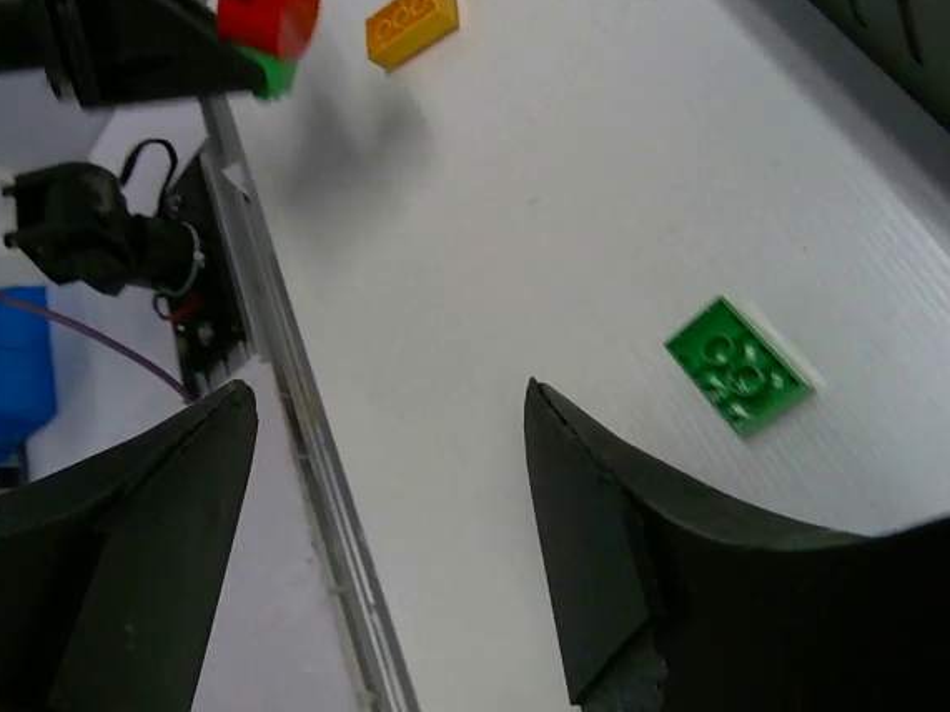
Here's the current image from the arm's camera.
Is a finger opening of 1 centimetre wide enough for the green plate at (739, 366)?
nope
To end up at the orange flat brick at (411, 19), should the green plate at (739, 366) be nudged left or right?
left
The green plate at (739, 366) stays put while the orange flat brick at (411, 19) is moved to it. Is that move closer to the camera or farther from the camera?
closer
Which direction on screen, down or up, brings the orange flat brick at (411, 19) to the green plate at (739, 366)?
down
